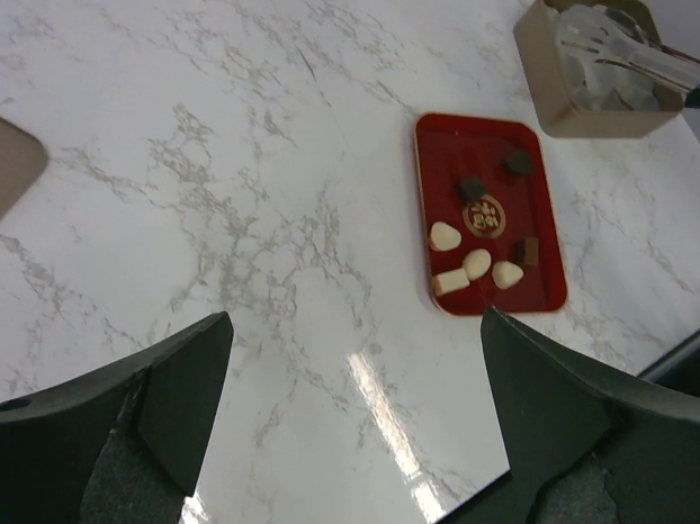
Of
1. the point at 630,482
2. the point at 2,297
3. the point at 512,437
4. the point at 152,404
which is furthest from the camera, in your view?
the point at 2,297

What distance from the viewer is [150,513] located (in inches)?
3.57

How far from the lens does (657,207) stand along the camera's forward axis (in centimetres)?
58.1

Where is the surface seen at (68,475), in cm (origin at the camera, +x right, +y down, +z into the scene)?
(-4.2, 3.2, 6.6)

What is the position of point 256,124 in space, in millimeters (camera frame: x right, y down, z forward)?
(-100, -147, 472)

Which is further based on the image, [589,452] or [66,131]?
[66,131]

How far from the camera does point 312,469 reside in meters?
0.393

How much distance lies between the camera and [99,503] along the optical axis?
7.4cm

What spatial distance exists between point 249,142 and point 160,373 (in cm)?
40.3

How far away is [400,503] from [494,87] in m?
0.501

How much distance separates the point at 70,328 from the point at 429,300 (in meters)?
0.334

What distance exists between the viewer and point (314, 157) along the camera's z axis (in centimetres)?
47.8

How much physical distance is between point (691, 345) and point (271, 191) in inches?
21.06

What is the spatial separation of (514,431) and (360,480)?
327 mm

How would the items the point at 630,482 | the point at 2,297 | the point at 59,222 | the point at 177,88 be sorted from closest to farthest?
the point at 630,482
the point at 2,297
the point at 59,222
the point at 177,88

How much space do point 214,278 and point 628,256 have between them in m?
0.497

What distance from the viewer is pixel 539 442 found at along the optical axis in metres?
0.099

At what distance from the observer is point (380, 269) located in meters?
0.461

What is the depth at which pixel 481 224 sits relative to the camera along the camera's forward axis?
50.2 centimetres

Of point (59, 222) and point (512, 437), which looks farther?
point (59, 222)

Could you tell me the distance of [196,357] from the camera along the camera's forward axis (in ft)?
0.380

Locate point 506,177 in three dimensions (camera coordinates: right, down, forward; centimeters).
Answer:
(19.1, -10.3, 53.1)

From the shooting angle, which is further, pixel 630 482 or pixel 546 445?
pixel 546 445
